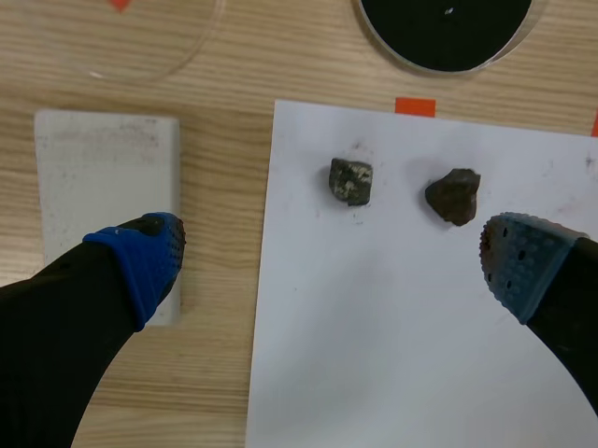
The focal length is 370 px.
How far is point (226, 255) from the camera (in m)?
0.189
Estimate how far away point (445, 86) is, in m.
0.177
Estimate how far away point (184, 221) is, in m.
0.185
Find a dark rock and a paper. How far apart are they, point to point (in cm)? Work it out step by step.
Dark rock: pixel (453, 195), depth ≈ 17.1 cm
Paper: pixel (392, 355), depth ≈ 20.4 cm
Offset in the image plane ≈ 8.8 cm
Depth offset = 20.4 - 17.1 = 3.3 cm
Straight-line distance = √(offset in the image plane² + depth offset²) = √(8.8² + 3.3²) = 9.4 cm
